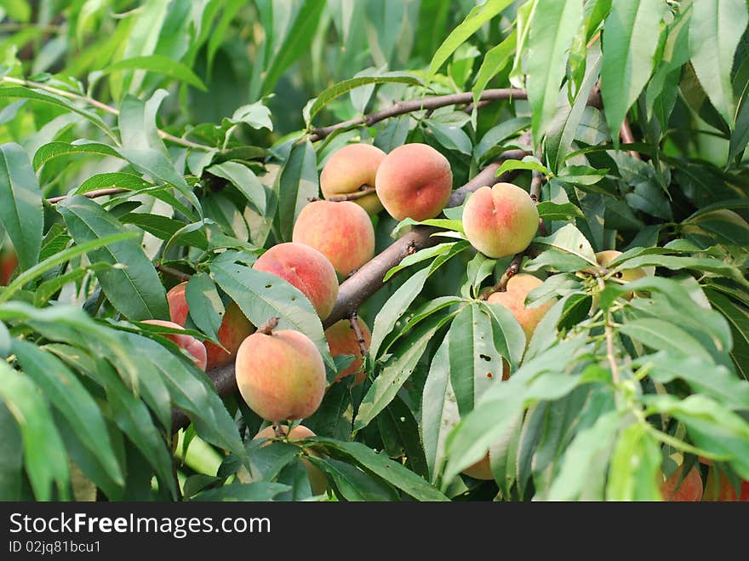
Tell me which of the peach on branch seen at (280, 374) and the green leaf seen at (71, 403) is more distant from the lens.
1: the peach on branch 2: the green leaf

1

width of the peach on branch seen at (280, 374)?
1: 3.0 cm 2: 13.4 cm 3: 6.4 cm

3

